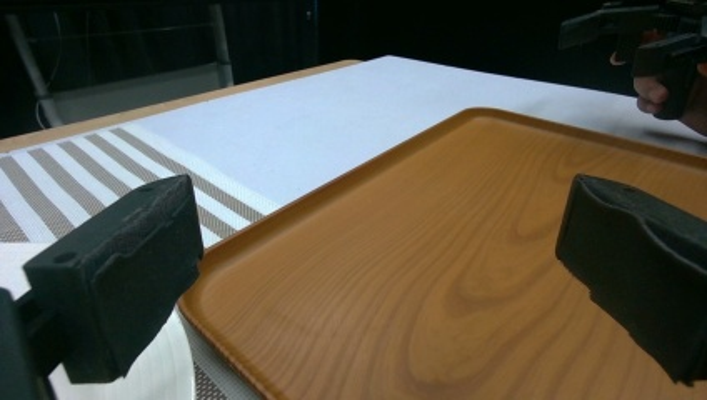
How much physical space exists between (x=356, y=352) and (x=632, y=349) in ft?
0.416

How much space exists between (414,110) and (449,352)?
33.7 centimetres

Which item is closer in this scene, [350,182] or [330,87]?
[350,182]

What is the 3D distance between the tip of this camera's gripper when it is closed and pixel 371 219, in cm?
13.3

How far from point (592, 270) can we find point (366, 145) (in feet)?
0.954

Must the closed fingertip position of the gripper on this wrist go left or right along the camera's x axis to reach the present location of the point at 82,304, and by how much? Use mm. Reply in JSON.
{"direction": "left", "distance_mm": 52}

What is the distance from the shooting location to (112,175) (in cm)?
29.0

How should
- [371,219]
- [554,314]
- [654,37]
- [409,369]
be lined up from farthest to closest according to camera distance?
[654,37] → [371,219] → [554,314] → [409,369]

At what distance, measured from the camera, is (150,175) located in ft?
0.959

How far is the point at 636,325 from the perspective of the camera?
0.065m

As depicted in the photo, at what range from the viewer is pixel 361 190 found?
275 millimetres

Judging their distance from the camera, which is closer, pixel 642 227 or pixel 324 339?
pixel 642 227

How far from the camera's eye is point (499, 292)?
19.1 cm

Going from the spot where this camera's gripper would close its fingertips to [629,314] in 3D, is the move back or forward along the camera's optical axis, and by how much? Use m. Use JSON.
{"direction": "back", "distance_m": 0.046}

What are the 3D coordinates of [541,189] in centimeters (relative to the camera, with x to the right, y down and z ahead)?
(14.7, -0.9, 28.4)

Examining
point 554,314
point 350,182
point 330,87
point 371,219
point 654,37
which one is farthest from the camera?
point 330,87

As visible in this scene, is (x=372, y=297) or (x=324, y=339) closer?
(x=324, y=339)

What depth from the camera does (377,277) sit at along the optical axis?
0.197 metres

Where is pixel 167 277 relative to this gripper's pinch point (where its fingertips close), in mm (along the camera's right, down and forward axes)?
(-48, 14, -38)

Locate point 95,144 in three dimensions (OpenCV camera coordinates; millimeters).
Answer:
(-244, -53, 340)

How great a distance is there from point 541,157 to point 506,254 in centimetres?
15.8

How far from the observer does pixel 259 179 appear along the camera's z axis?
292 millimetres

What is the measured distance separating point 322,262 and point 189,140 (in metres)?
0.227

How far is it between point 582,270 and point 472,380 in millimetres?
93

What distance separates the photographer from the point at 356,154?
0.339m

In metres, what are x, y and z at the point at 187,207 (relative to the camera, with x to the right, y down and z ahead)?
(-0.037, 0.002, 0.080)

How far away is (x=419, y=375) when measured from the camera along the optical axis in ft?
0.490
